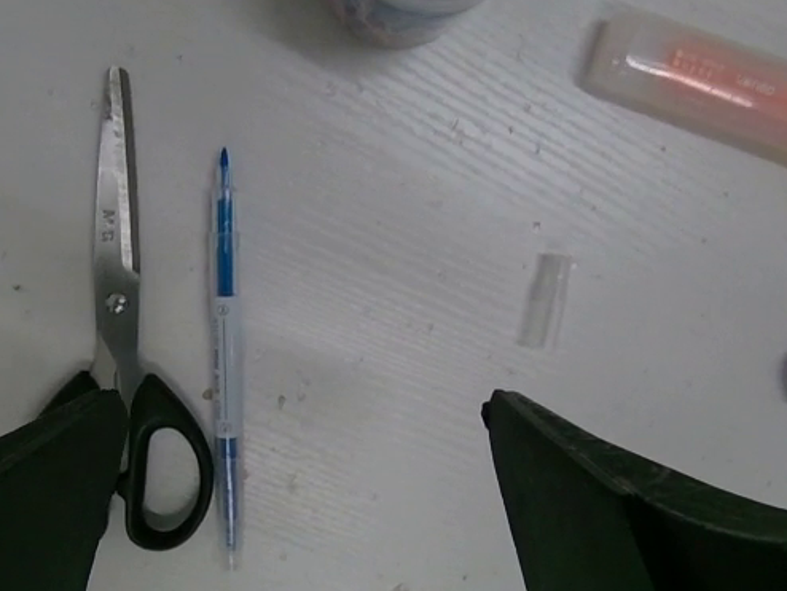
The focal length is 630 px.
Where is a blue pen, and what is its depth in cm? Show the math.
Position in the image: (227, 332)
Edges: (223, 148), (232, 569)
Size in the image = √((232 − 223)² + (569 − 148)²) = 421 px
Physical size ≈ 14.9 cm
Depth = focal length × physical size / size in the image = 630 × 14.9 / 421 = 22.3 cm
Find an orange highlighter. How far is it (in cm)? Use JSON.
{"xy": [765, 104], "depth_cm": 19.8}
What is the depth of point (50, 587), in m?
0.108
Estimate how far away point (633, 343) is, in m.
0.227
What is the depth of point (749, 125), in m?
0.202
